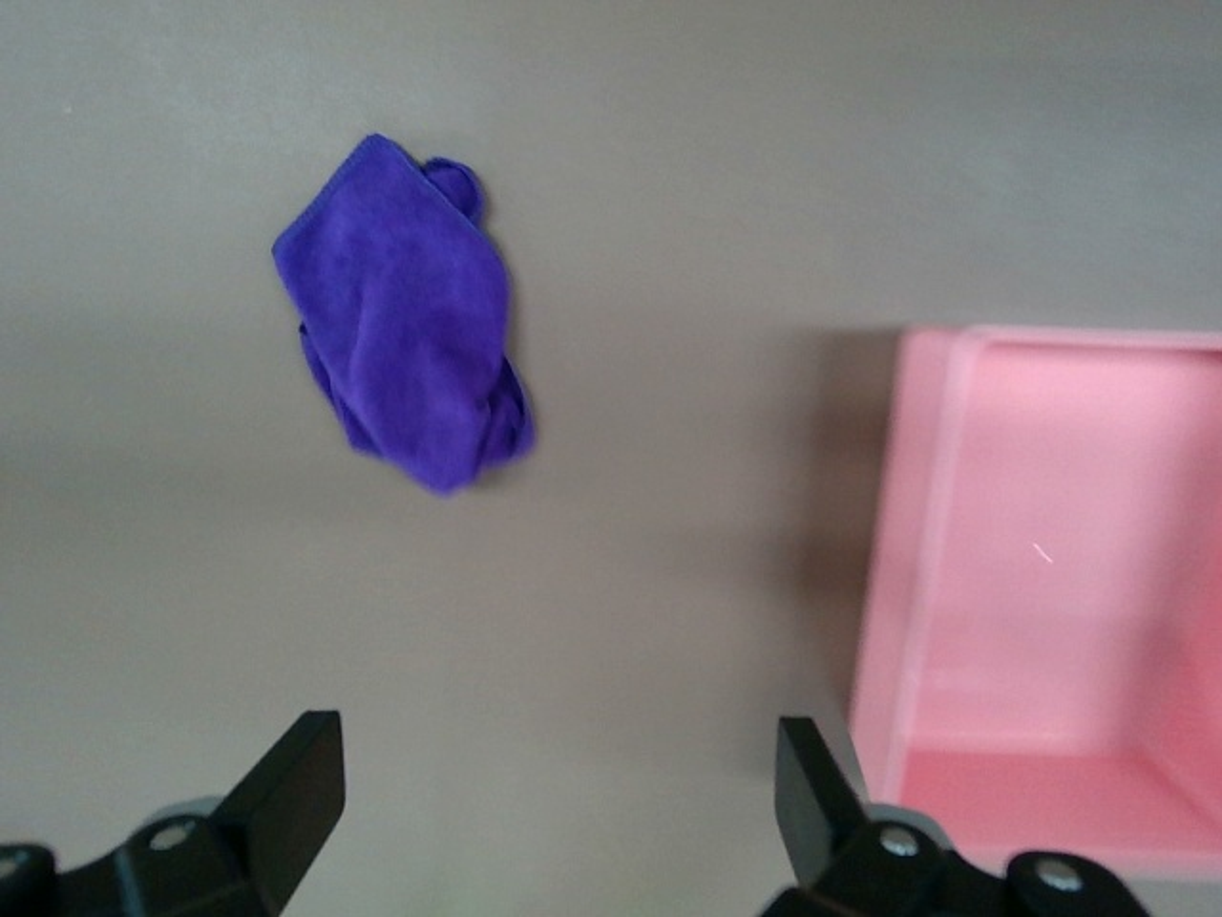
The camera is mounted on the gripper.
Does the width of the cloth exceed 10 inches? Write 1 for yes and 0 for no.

0

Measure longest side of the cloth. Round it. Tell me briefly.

The length of the cloth is about 8 inches.

